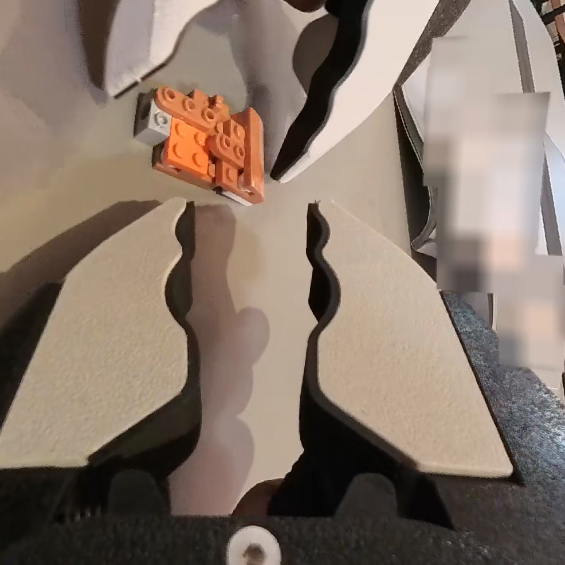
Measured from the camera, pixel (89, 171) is 13.5 cm away.
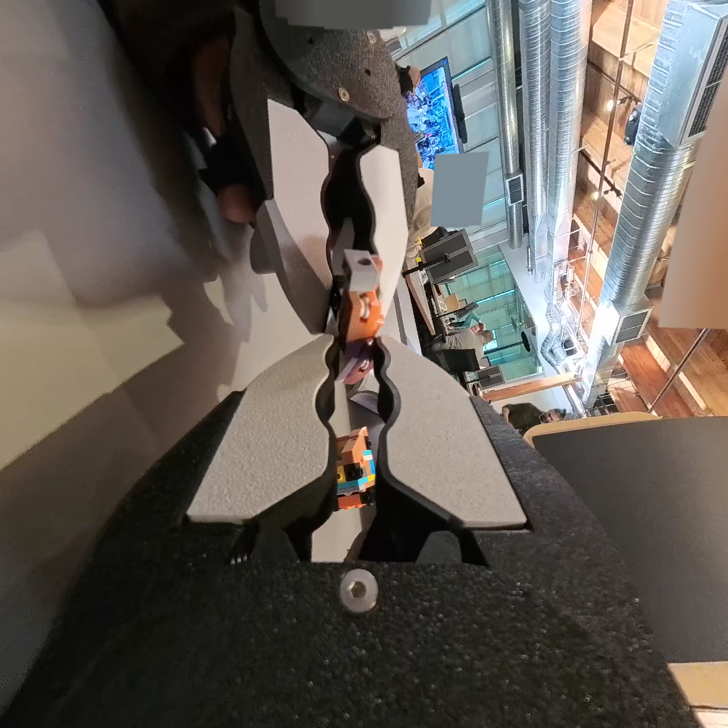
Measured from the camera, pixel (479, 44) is 494.3 cm away.
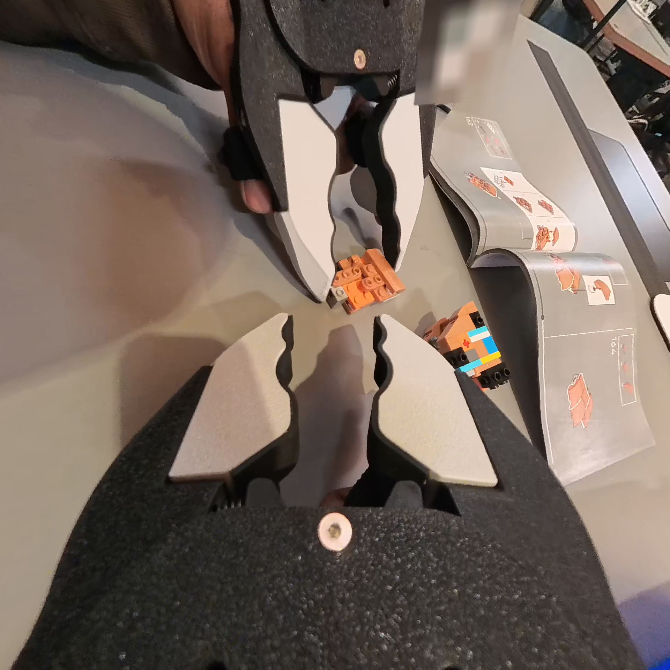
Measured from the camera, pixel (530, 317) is 23.2 cm away.
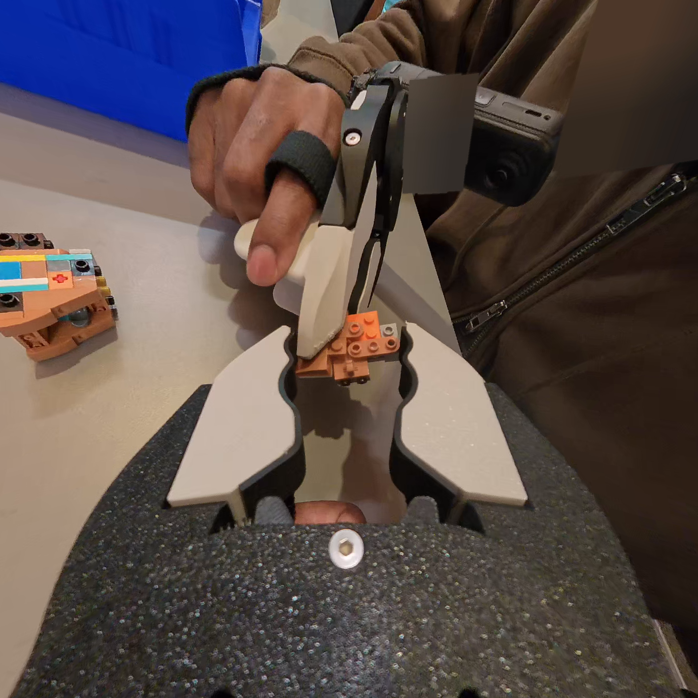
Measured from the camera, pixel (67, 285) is 12.9 cm away.
